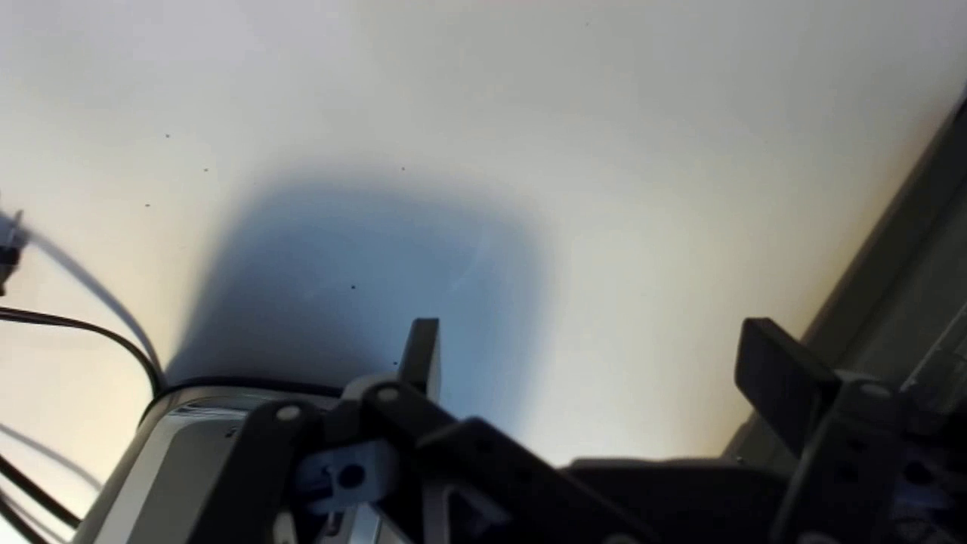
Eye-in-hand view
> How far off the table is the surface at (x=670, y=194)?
Roughly 0.000 metres.
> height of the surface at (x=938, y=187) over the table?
Roughly 0.028 metres.
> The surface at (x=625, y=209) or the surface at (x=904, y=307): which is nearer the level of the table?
The surface at (x=625, y=209).
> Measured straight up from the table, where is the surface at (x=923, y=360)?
Roughly 0.078 metres.
